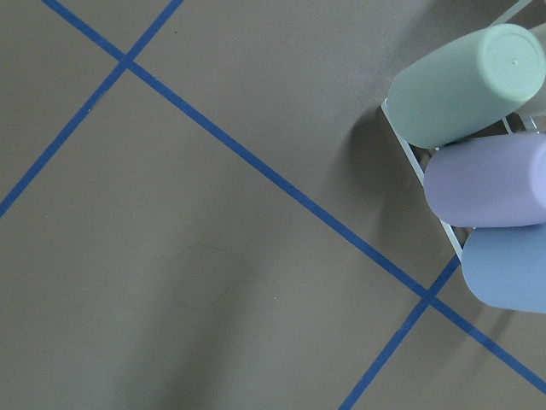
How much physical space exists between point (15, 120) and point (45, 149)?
4.5 cm

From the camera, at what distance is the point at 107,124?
0.411 metres

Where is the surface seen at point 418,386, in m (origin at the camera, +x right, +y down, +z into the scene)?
(0.147, 0.185, 0.398)

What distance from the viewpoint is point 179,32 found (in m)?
0.418

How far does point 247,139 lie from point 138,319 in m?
0.215

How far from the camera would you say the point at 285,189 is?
0.409m

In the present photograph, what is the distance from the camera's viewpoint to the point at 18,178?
0.405 m

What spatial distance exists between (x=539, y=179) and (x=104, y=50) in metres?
0.413

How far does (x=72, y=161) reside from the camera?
408mm

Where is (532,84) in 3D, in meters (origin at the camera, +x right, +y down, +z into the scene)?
(0.171, -0.079, 0.258)

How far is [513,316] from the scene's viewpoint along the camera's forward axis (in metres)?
0.404

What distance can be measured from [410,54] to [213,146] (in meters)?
0.232

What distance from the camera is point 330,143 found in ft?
1.353

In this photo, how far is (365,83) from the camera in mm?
417

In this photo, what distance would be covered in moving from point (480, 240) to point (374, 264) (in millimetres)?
107

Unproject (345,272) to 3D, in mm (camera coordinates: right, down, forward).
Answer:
(75, 71, 405)

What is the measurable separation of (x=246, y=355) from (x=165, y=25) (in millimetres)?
355

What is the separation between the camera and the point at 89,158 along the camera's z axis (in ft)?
1.339
